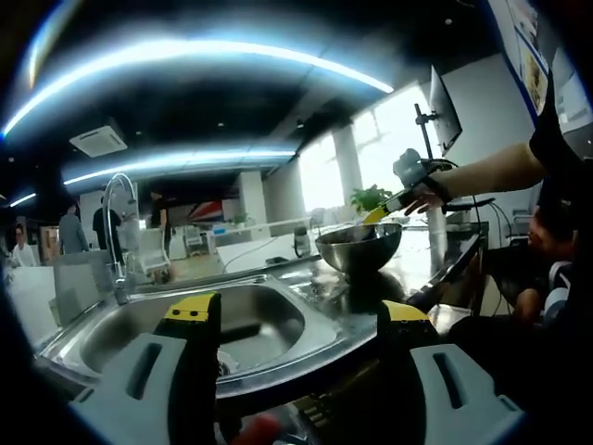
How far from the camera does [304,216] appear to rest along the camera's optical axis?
5.110 meters

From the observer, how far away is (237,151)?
13.598ft

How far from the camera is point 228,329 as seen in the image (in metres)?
0.424

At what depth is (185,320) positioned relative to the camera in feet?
0.241

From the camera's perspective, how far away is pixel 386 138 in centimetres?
287.3

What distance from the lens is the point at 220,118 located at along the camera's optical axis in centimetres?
283.9

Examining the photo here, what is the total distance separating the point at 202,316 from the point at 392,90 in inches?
140.56

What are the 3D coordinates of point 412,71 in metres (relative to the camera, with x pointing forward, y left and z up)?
(2.023, -1.711, 2.310)

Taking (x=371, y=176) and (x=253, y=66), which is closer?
(x=253, y=66)

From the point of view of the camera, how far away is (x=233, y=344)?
391 millimetres

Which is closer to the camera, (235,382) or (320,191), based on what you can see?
(235,382)

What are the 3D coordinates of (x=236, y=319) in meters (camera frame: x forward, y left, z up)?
(0.437, 0.169, -0.253)

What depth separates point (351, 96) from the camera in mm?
2895

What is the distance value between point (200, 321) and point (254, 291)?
0.399 m

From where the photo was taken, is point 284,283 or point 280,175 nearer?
point 284,283

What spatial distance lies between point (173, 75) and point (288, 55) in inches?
58.25

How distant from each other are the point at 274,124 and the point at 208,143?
1412mm

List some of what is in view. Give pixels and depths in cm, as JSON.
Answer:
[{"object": "single stainless steel sink basin", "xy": [232, 320], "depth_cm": 43.3}]
